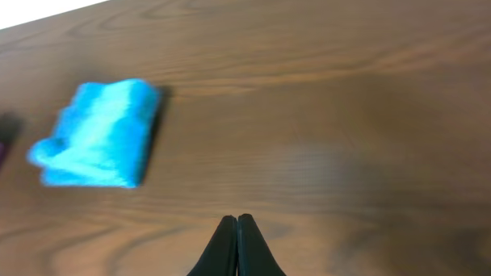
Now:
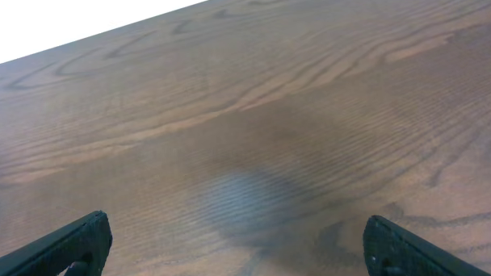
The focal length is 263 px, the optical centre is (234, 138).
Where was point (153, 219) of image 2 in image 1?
[263, 165]
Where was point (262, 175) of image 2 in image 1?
[389, 150]
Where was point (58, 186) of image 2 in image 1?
[181, 114]
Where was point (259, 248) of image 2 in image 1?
[371, 224]
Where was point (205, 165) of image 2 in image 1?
[324, 125]
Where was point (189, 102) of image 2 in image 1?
[315, 54]
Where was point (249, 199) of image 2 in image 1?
[369, 172]
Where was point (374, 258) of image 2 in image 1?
on the gripper
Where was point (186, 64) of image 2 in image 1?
[317, 11]
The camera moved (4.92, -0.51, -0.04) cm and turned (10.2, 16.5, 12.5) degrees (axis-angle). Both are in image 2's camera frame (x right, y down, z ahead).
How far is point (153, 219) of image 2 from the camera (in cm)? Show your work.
In image 1: (263, 165)
Lens distortion: small
Corrected for the turn = (263, 165) rotated by (-10.2, -16.5, -12.5) degrees = (197, 215)
Parallax in x = 197 − 153 = 44 px
Pixels from centre = 197 − 234 = -37 px
Depth = (focal length × move right − pixels from centre × move ahead) / parallax = (263 × 4.92 − (-37) × (-0.04)) / 44 = (1293.96 − 1.48) / 44 = 1292.48 / 44 = 29.4 cm
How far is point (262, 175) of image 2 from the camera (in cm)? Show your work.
In image 1: (389, 150)
Lens distortion: small
Corrected for the turn = (389, 150) rotated by (-10.2, -16.5, -12.5) degrees = (305, 171)
Parallax in x = 305 − 262 = 43 px
Pixels from centre = 305 − 234 = 71 px
Depth = (focal length × move right − pixels from centre × move ahead) / parallax = (263 × 4.92 − 71 × (-0.04)) / 43 = (1293.96 − (-2.84)) / 43 = 1296.8 / 43 = 30.2 cm
